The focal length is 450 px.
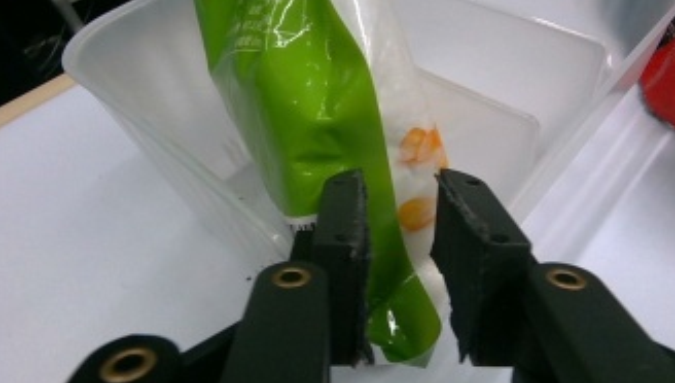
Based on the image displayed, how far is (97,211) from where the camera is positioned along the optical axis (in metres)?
0.231

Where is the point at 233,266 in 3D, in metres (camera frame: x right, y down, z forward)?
(-0.045, 0.033, 0.199)

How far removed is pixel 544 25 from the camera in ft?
0.558

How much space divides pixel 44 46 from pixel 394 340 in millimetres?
1956

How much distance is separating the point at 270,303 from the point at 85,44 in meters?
0.134

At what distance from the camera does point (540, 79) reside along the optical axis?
0.622ft

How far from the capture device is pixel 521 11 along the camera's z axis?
0.263 metres

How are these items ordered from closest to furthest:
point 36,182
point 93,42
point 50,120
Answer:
point 93,42, point 36,182, point 50,120

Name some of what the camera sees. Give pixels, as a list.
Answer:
- green-and-white pouch (324,87)
- clear plastic bin (583,46)

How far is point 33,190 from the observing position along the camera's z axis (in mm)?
246

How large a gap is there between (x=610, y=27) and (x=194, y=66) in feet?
0.710

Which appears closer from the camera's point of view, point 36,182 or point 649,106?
point 649,106

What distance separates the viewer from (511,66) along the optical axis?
19.5 centimetres

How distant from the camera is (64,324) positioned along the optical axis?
0.194 m

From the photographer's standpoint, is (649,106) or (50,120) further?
(50,120)

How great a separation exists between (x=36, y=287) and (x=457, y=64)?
222mm

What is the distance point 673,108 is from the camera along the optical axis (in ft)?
0.663

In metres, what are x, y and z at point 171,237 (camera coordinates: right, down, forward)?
(-0.077, 0.022, 0.213)
